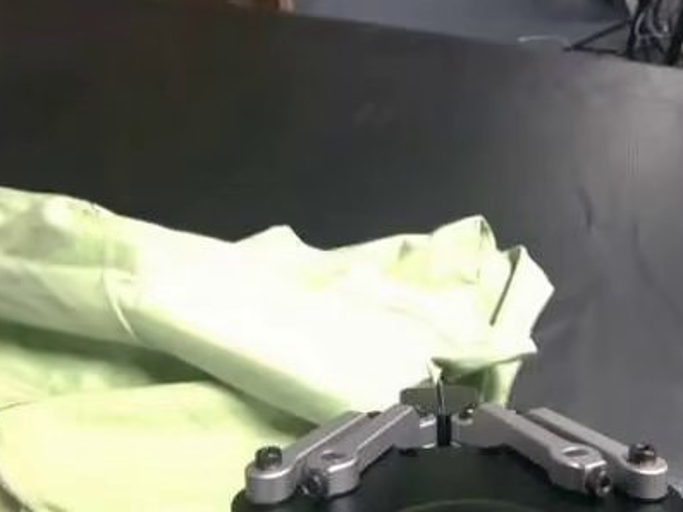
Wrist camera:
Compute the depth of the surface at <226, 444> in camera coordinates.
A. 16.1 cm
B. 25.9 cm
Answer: B
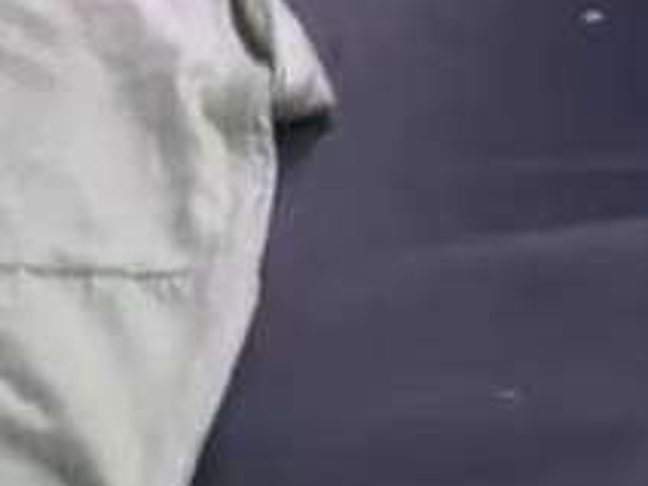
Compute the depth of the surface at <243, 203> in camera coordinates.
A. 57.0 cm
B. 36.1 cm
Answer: B
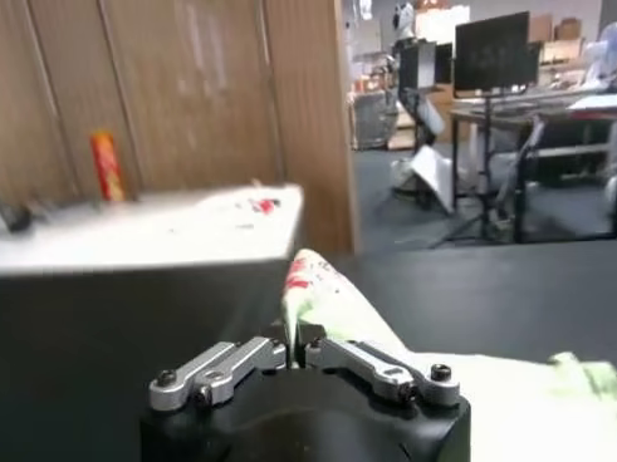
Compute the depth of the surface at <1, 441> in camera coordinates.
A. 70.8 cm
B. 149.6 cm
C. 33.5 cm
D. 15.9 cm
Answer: C
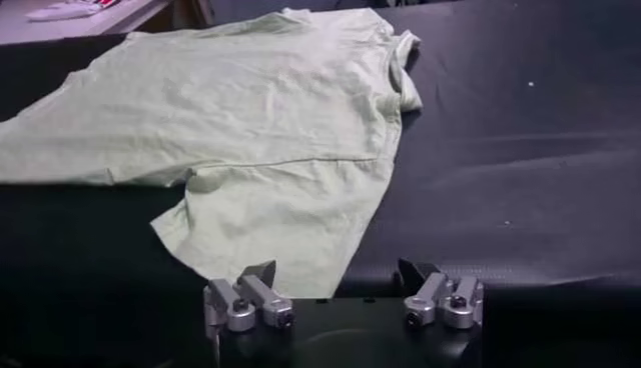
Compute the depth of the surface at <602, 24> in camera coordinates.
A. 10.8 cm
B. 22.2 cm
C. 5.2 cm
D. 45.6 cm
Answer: D
